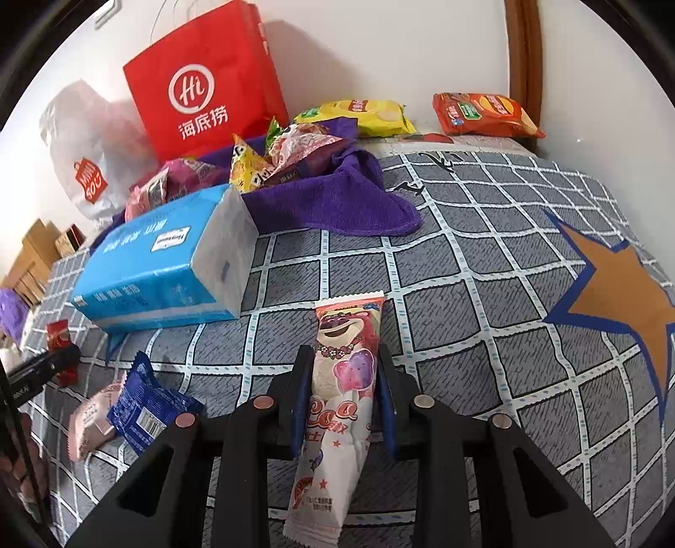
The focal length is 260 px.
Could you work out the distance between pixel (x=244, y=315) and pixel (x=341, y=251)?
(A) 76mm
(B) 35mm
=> (A) 76mm
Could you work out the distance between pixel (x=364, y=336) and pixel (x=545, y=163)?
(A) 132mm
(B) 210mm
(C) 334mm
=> (C) 334mm
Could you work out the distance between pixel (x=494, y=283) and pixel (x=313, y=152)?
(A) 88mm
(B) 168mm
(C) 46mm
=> (B) 168mm
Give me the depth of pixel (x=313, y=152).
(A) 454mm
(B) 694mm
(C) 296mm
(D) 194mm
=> (D) 194mm
